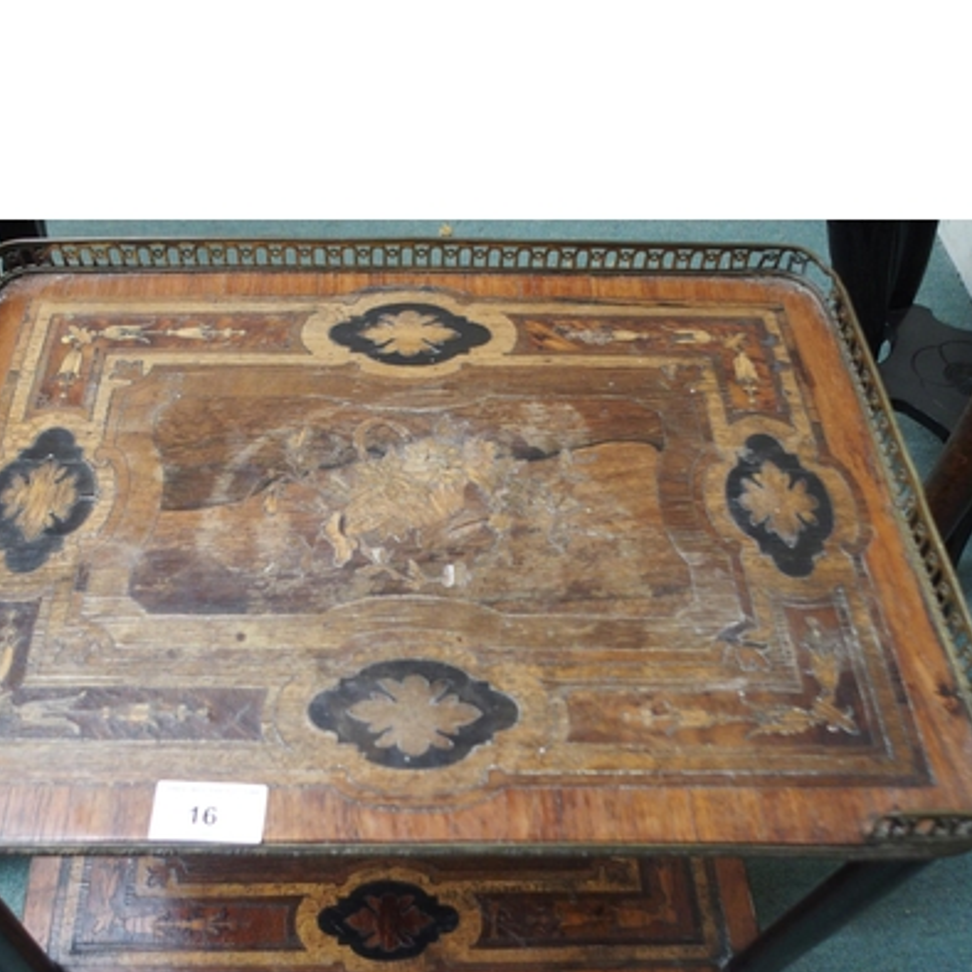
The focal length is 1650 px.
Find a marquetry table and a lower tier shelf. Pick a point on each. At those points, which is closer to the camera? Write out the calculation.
Marquetry table: pixel (405, 625), depth ~ 83.5 cm
Lower tier shelf: pixel (391, 933), depth ~ 98.8 cm
Compare the depths: 83.5 < 98.8
Closer: marquetry table
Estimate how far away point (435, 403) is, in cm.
92.2
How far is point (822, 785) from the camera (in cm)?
78.9
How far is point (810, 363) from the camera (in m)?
0.941
